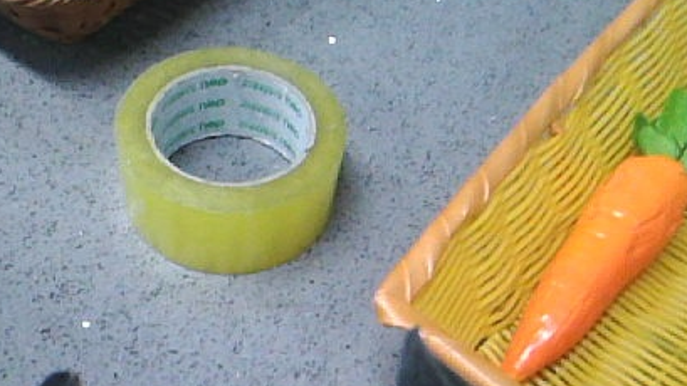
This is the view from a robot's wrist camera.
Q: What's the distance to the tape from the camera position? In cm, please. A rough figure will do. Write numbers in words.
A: Thirty-seven centimetres.
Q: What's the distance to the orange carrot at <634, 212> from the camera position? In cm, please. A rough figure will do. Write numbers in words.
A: Thirty-seven centimetres.
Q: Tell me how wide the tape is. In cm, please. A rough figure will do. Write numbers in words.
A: Ten centimetres.
